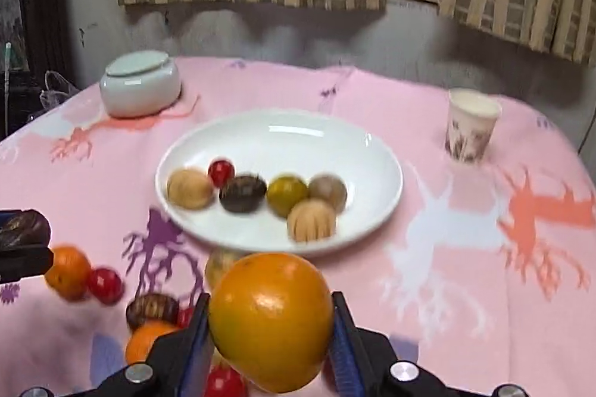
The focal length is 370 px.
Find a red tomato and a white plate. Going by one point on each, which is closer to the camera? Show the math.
Red tomato: at (104, 283), depth: about 27.2 cm
White plate: at (266, 143), depth: about 45.5 cm
Depths: 27.2 < 45.5
Closer: red tomato
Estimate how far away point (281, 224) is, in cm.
34.5
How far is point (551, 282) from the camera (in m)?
0.26
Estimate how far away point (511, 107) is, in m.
0.55
